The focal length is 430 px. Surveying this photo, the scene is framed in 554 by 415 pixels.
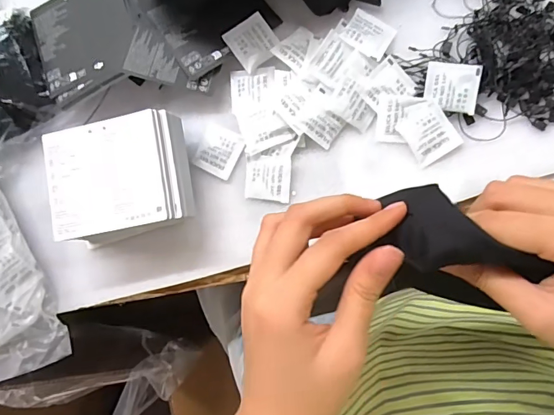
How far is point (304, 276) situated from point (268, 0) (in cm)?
29.4

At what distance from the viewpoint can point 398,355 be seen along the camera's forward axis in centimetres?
32.2

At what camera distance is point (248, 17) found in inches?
14.98

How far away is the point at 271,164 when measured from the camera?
14.87 inches

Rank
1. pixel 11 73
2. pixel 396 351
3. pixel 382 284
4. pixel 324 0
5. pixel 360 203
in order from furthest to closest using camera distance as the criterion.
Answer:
1. pixel 11 73
2. pixel 324 0
3. pixel 396 351
4. pixel 360 203
5. pixel 382 284

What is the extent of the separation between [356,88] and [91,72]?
24.4 centimetres

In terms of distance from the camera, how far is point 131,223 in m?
0.353

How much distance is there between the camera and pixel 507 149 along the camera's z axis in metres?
0.336

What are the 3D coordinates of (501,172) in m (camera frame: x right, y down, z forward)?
(0.185, -0.029, 0.337)

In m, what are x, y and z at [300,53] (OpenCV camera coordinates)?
(0.022, -0.135, 0.368)

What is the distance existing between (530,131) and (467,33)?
0.097m

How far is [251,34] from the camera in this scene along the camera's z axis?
1.256 ft

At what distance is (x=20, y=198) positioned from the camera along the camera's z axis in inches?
17.96

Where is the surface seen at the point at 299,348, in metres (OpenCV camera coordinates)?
(0.012, 0.067, 0.206)

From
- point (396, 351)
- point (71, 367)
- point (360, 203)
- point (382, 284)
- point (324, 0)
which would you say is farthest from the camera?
point (71, 367)

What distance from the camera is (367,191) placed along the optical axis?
36.8 cm

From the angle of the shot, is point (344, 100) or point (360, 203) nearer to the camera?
point (360, 203)

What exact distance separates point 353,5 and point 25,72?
31.3 centimetres

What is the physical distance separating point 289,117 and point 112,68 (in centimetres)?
17.0

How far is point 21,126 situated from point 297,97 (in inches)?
10.94

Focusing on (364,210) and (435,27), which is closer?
(364,210)

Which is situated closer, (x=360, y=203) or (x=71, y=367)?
(x=360, y=203)

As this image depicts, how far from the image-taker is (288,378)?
0.697ft
